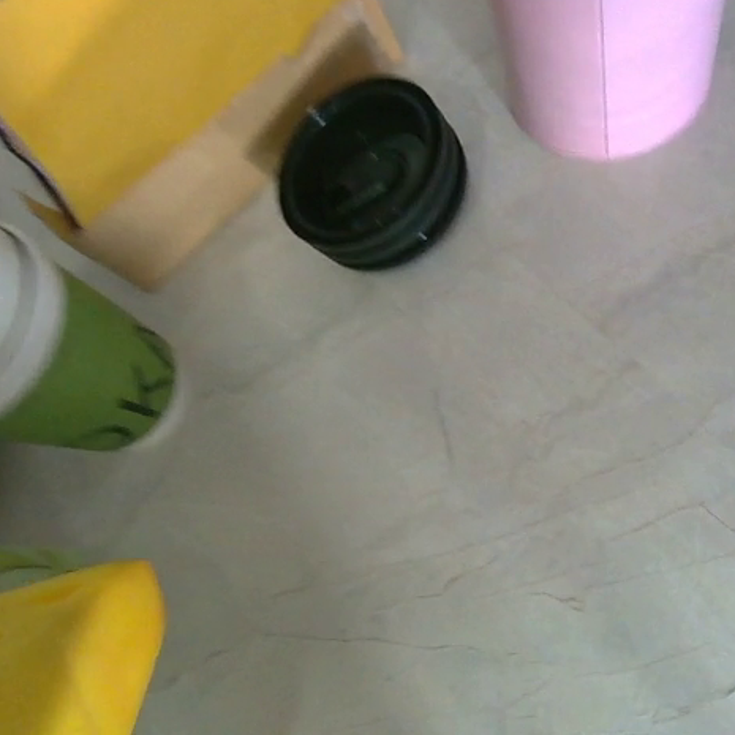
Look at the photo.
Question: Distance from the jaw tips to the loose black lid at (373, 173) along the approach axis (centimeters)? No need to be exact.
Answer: 25cm

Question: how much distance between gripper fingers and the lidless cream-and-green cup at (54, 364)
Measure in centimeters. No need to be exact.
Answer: 22cm

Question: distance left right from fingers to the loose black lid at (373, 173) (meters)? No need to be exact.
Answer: 0.04m left

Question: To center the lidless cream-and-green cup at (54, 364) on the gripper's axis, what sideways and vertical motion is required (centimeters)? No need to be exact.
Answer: 16cm left and 4cm down

